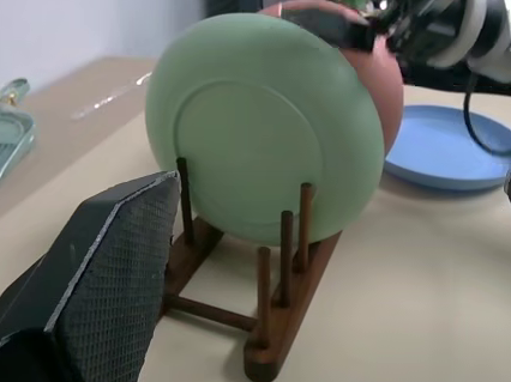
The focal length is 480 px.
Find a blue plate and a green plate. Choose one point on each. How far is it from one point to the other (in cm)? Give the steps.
Blue plate: pixel (428, 126), depth ≈ 62.0 cm
Green plate: pixel (266, 110), depth ≈ 30.6 cm
Offset across the image ≈ 19.0 cm
Depth offset = 62.0 − 30.6 = 31.4 cm
Straight-line distance = √(offset across the image² + depth offset²) = √(19.0² + 31.4²) = 36.7 cm
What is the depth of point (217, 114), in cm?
32.0
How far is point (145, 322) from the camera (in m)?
0.082
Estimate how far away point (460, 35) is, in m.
0.300
